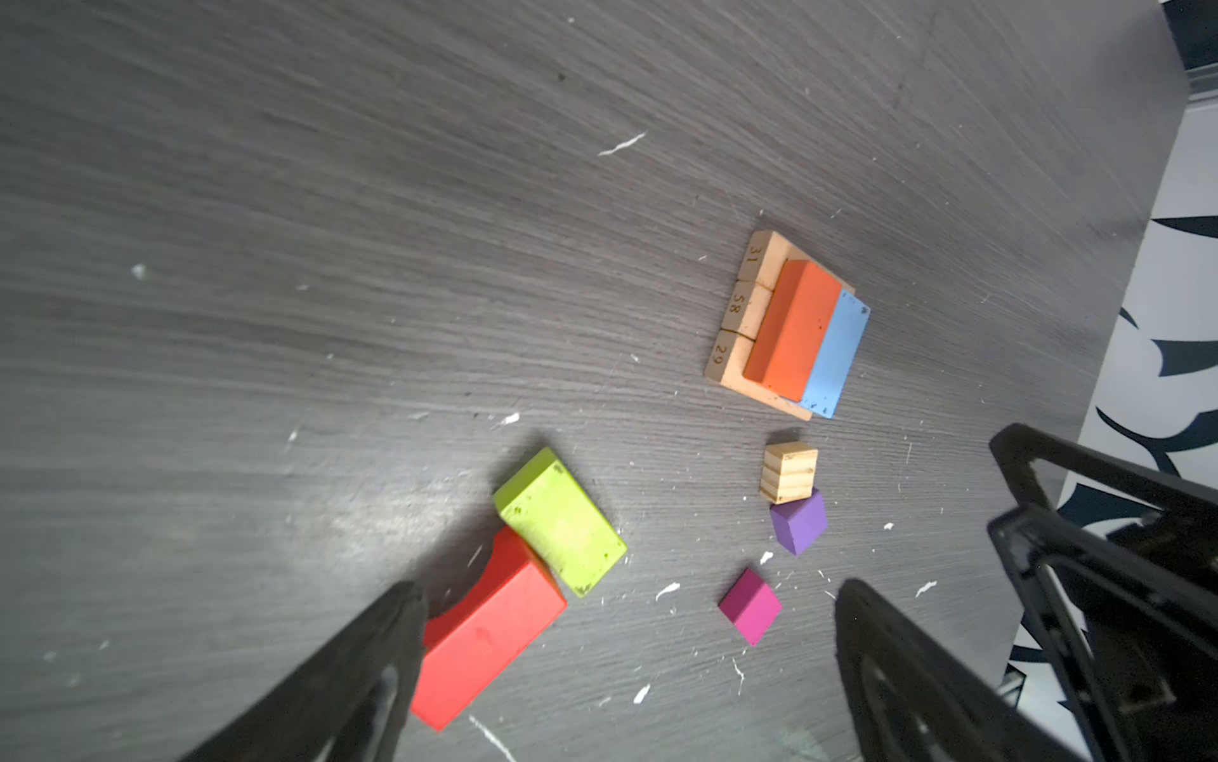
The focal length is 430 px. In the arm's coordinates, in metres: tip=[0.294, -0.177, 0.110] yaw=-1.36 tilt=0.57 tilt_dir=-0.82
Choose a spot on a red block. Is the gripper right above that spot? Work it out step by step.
Red block: pixel (488, 628)
Where the gripper would land: (504, 456)
Error right in the image ≈ -0.016 m
Error up in the image ≈ -0.049 m
Image right, in the arm's axes = (cos(yaw), sin(yaw)) = (cos(-1.36), sin(-1.36)) = (0.209, -0.978)
Image up, in the arm's axes = (-sin(yaw), cos(yaw)) = (0.978, 0.209)
Move = error right × image right + error up × image up = -0.016 × (0.209, -0.978) + (-0.049) × (0.978, 0.209) = (-0.051, 0.005) m
New position = tip + move = (0.294, -0.177) + (-0.051, 0.005) = (0.243, -0.172) m
Distance to move = √((-0.051)² + 0.005²) = 0.051 m
Lined up (within 0.02 m)? 0.051 ≥ 0.02, so no
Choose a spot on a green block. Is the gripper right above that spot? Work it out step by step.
Green block: pixel (543, 503)
Where the gripper would land: (504, 456)
Error right in the image ≈ 0.011 m
Error up in the image ≈ -0.016 m
Image right, in the arm's axes = (cos(yaw), sin(yaw)) = (cos(-1.36), sin(-1.36)) = (0.209, -0.978)
Image up, in the arm's axes = (-sin(yaw), cos(yaw)) = (0.978, 0.209)
Move = error right × image right + error up × image up = 0.011 × (0.209, -0.978) + (-0.016) × (0.978, 0.209) = (-0.013, -0.014) m
New position = tip + move = (0.294, -0.177) + (-0.013, -0.014) = (0.281, -0.191) m
Distance to move = √((-0.013)² + (-0.014)²) = 0.019 m
Lined up (within 0.02 m)? 0.019 < 0.02, so yes
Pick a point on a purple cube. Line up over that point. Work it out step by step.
Purple cube: pixel (801, 522)
Where the gripper would land: (504, 456)
Error right in the image ≈ 0.172 m
Error up in the image ≈ -0.066 m
Image right, in the arm's axes = (cos(yaw), sin(yaw)) = (cos(-1.36), sin(-1.36)) = (0.209, -0.978)
Image up, in the arm's axes = (-sin(yaw), cos(yaw)) = (0.978, 0.209)
Move = error right × image right + error up × image up = 0.172 × (0.209, -0.978) + (-0.066) × (0.978, 0.209) = (-0.029, -0.182) m
New position = tip + move = (0.294, -0.177) + (-0.029, -0.182) = (0.265, -0.359) m
Distance to move = √((-0.029)² + (-0.182)²) = 0.184 m
Lined up before moving (within 0.02 m)? 0.184 ≥ 0.02, so no
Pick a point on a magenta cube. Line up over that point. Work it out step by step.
Magenta cube: pixel (750, 604)
Where the gripper would land: (504, 456)
Error right in the image ≈ 0.136 m
Error up in the image ≈ -0.107 m
Image right, in the arm's axes = (cos(yaw), sin(yaw)) = (cos(-1.36), sin(-1.36)) = (0.209, -0.978)
Image up, in the arm's axes = (-sin(yaw), cos(yaw)) = (0.978, 0.209)
Move = error right × image right + error up × image up = 0.136 × (0.209, -0.978) + (-0.107) × (0.978, 0.209) = (-0.076, -0.155) m
New position = tip + move = (0.294, -0.177) + (-0.076, -0.155) = (0.218, -0.332) m
Distance to move = √((-0.076)² + (-0.155)²) = 0.173 m
Lined up before moving (within 0.02 m)? 0.173 ≥ 0.02, so no
